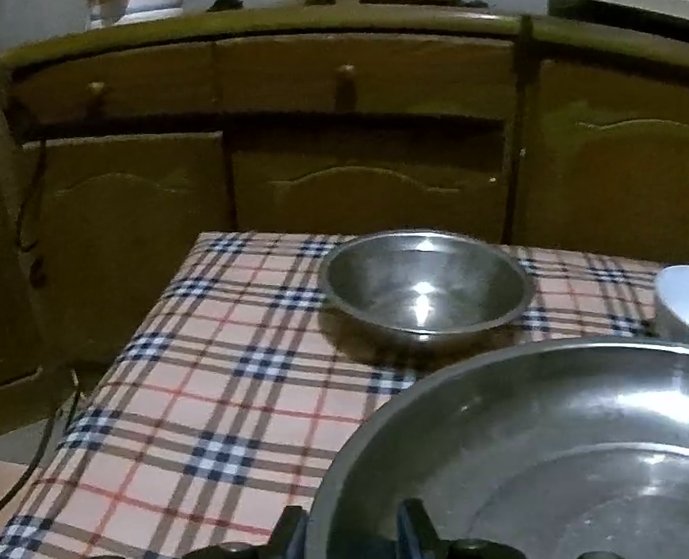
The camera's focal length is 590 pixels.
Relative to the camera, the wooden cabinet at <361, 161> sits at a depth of 75.6 cm.
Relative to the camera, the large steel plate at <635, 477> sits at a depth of 18.8 cm.
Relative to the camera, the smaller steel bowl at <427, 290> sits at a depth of 49.9 cm.
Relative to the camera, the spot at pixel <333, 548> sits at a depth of 13.1 cm.
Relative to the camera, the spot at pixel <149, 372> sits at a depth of 41.4 cm.
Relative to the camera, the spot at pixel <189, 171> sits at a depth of 79.4 cm.
